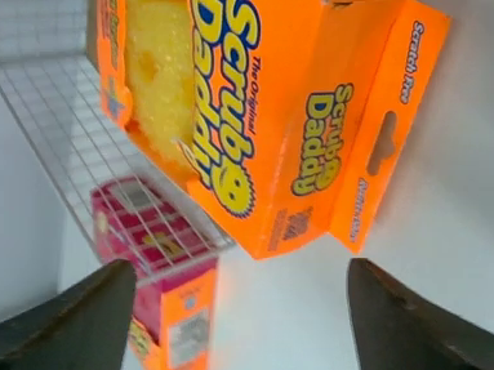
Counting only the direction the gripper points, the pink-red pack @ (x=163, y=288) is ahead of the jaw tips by 79 millimeters.
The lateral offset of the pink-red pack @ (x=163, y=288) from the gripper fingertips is 51 millimeters to the left.
